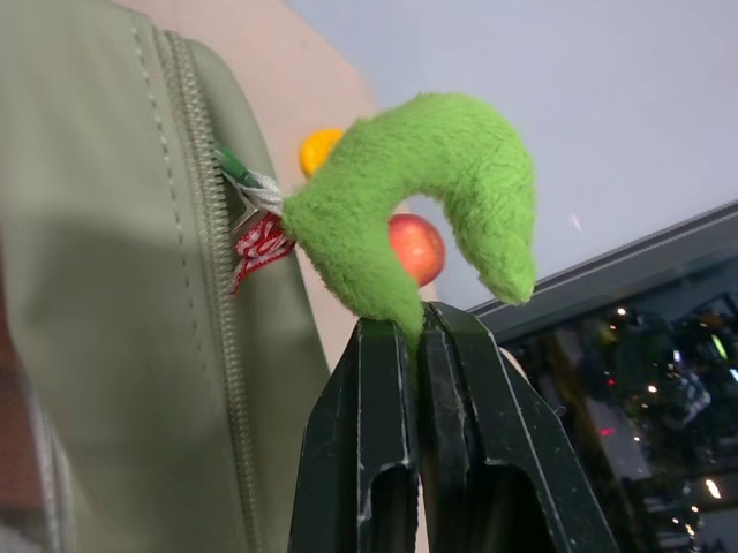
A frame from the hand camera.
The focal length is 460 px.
> how much behind the surface at (546, 502) is the green plush keychain at (428, 190)
(Unit: m)
It's 0.033 meters farther away.
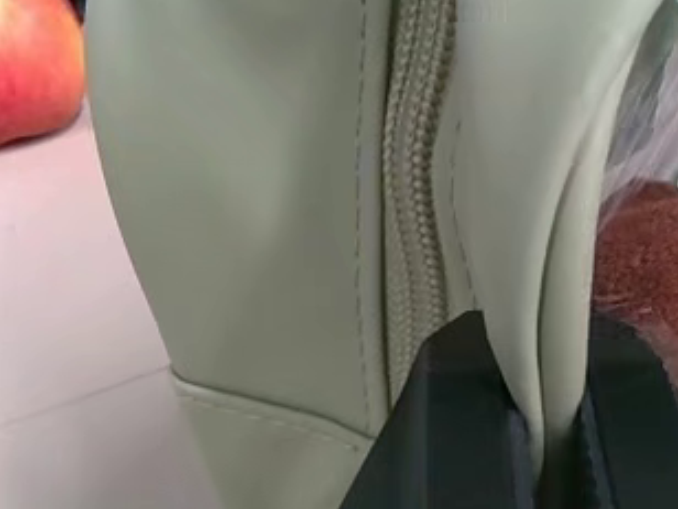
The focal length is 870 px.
> how much behind the surface at (569, 58) is the zipper at (423, 71)
(Unit: m)
It's 0.029 meters farther away.
